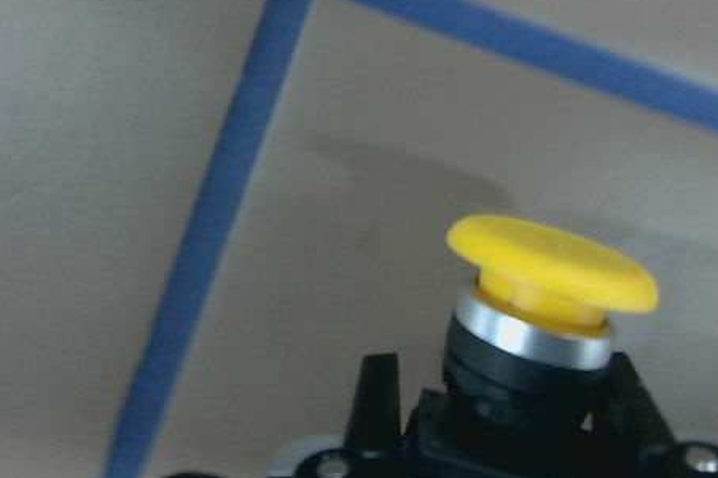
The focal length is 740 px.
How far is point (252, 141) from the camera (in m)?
0.175
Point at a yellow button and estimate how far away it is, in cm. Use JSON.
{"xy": [546, 276], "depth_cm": 12.8}
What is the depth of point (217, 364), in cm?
17.5
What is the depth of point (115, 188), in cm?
17.3
